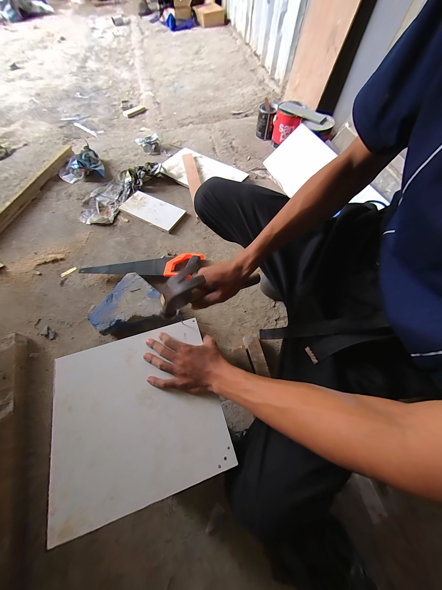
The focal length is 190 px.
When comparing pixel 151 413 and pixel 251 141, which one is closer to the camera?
pixel 151 413

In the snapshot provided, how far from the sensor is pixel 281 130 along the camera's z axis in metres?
0.983

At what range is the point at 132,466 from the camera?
1.046 feet

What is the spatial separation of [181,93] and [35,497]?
7.219ft

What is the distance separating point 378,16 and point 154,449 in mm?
1600

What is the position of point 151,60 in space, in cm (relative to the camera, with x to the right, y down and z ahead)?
(-61.4, -208.0, 170.2)

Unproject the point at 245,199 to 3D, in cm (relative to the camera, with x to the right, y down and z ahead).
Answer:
(5.6, -22.4, 44.9)

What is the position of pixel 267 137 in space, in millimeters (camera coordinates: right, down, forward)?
(264, -901, 1098)

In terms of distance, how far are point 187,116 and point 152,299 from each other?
1387mm

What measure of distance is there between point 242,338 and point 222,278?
13.44 inches

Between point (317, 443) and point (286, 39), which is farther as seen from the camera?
point (286, 39)

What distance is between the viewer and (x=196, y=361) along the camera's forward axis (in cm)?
35.2

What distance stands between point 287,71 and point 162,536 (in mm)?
2379

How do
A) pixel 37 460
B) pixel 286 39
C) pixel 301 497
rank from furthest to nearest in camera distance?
1. pixel 286 39
2. pixel 37 460
3. pixel 301 497

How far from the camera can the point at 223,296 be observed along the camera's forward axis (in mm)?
334

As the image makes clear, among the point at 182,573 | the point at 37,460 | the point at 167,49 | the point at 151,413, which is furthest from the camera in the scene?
the point at 167,49

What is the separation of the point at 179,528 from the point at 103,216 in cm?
104.7

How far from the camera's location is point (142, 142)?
3.355ft

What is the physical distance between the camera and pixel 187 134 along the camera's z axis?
1140mm

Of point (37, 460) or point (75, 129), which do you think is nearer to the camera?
point (37, 460)

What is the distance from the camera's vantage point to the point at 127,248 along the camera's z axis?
775 mm

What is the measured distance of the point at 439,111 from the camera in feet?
0.587

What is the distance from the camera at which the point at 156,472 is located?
1.029 feet
